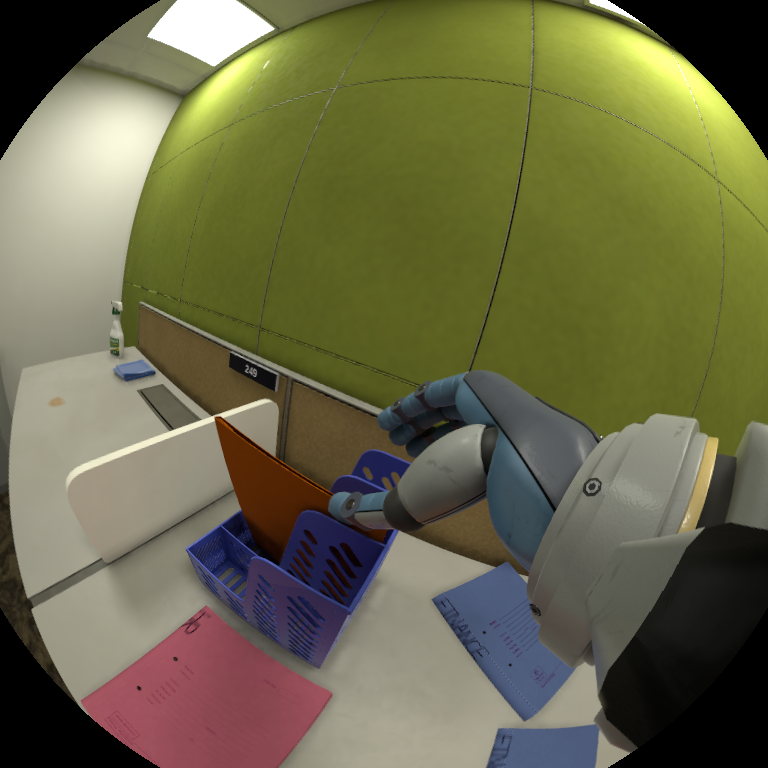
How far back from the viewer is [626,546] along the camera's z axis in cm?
2.0

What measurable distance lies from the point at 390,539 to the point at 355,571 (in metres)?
0.062

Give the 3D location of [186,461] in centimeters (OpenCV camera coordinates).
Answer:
(-34.6, 13.6, 36.7)

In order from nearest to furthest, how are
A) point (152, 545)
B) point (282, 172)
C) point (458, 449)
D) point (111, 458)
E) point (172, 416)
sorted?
point (458, 449)
point (111, 458)
point (152, 545)
point (282, 172)
point (172, 416)

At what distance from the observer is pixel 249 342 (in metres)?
0.673

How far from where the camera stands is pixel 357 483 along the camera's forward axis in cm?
27.9

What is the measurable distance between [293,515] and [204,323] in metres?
0.795

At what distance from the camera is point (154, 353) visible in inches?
36.71

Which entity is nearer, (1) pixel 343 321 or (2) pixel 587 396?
(2) pixel 587 396

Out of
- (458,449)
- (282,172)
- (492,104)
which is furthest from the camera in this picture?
(282,172)

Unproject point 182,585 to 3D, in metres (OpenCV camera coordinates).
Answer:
(-0.325, 0.325, 0.255)

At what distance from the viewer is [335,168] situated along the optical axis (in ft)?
1.581

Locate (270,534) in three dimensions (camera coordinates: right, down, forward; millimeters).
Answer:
(-164, 218, 321)

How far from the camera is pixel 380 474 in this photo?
13.74 inches

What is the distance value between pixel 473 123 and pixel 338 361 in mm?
617

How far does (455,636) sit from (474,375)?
0.482 meters

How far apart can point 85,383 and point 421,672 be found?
52.18 inches

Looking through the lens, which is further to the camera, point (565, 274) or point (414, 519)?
point (565, 274)

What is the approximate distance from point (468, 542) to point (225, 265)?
100.3 cm

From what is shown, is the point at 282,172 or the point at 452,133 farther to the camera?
the point at 282,172

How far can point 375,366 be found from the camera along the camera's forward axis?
1.782 feet

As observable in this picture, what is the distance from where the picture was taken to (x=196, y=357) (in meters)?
0.762

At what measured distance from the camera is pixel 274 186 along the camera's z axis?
0.552 m
